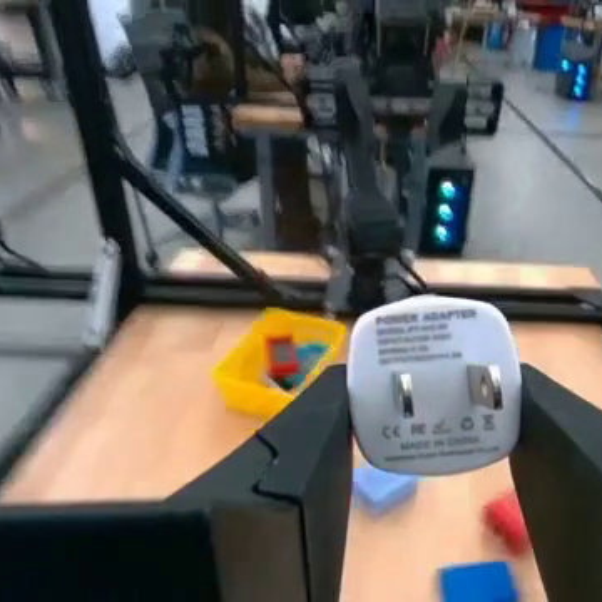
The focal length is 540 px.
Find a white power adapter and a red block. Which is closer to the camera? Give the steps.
White power adapter: at (432, 370), depth ≈ 9.5 cm
Red block: at (504, 515), depth ≈ 50.0 cm
Depths: 9.5 < 50.0
Answer: white power adapter
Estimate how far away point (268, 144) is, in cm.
203.4
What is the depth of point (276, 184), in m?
2.158
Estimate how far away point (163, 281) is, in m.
0.851
